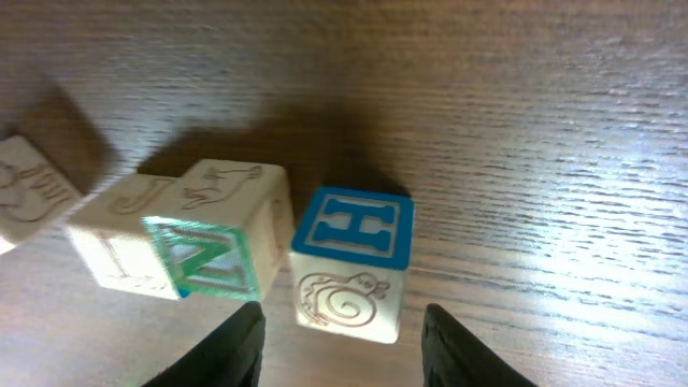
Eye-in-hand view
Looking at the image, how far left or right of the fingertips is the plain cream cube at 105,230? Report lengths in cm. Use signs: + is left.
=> 6.6
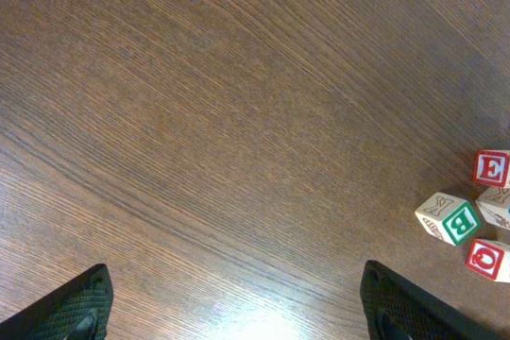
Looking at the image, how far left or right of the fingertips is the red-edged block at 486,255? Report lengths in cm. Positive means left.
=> -23.3
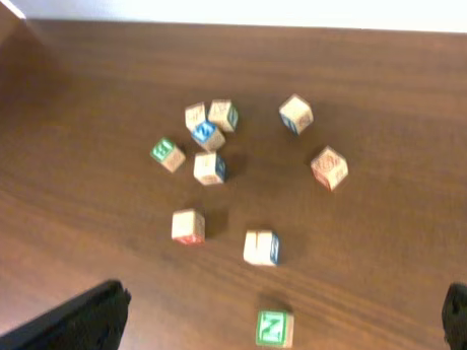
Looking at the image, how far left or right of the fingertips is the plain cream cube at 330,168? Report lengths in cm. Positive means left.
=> -5.2
